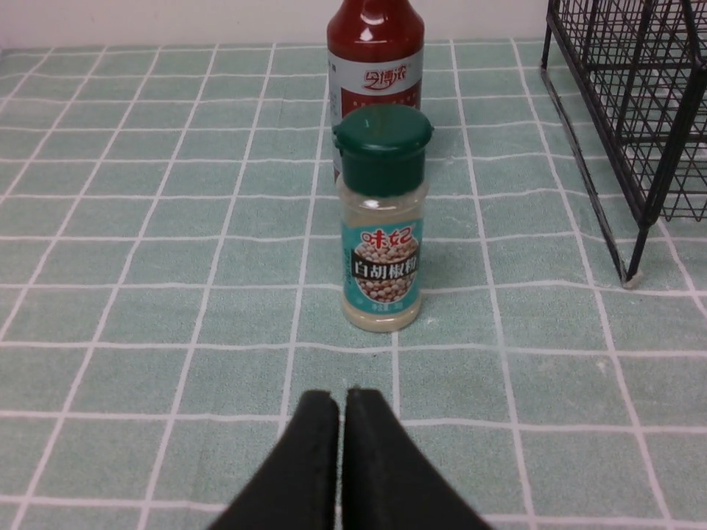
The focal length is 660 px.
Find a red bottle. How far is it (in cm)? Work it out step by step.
Location: (377, 26)
Endpoints: (328, 62), (422, 62)
Size in the image = 422 - 328 = 94 px
Physical size: about 4.8 cm
Distance from the camera = focal length * physical size / size in the image = 660 * 4.8 / 94 = 33.7 cm
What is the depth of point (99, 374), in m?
0.304
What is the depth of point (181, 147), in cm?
44.7
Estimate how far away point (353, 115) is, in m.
0.263
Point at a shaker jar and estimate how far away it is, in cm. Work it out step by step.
Location: (384, 131)
Endpoints: (342, 217), (423, 217)
Size in the image = 423 - 342 = 81 px
Physical size: about 3.4 cm
Distance from the camera = focal length * physical size / size in the image = 660 * 3.4 / 81 = 27.7 cm
